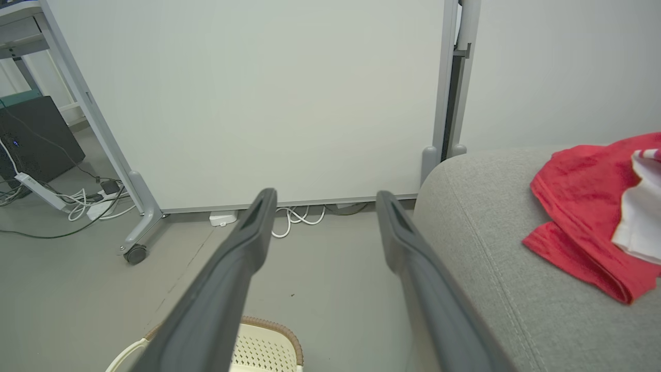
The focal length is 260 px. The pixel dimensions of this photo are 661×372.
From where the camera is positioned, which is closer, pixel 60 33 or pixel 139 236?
pixel 60 33

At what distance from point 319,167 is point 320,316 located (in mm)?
408

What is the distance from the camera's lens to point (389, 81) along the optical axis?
631 mm

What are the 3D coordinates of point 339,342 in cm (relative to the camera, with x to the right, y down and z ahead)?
(2.4, 33.5, 52.9)

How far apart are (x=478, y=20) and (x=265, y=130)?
0.586m

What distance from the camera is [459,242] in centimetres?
31.2

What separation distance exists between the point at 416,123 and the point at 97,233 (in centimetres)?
123.8

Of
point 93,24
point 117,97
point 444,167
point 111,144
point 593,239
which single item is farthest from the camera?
point 111,144

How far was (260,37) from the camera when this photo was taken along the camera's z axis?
594 mm

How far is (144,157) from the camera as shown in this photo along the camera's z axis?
794 millimetres

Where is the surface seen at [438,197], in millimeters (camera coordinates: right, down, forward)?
(178, 20, 404)

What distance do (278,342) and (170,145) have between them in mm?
654

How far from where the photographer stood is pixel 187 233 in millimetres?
893

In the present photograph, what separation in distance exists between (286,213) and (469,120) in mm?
657

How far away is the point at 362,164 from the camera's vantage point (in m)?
0.763

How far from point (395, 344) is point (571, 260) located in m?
0.401

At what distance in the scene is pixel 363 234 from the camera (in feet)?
2.604

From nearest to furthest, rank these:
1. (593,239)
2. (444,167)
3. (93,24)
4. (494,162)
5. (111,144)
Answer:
(593,239) < (494,162) < (444,167) < (93,24) < (111,144)

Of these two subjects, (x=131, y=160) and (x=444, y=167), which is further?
(x=131, y=160)

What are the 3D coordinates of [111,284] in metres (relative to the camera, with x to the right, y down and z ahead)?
(-0.650, 0.302, 0.731)

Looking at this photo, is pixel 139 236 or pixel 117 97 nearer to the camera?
pixel 117 97

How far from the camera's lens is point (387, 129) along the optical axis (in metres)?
0.699

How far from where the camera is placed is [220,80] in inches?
25.74
